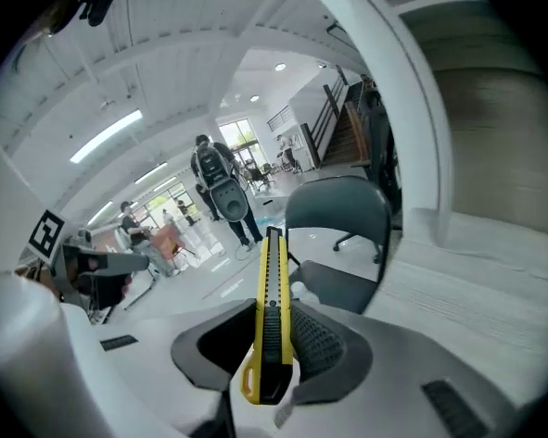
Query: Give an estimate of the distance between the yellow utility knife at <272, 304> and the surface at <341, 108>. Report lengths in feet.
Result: 20.3
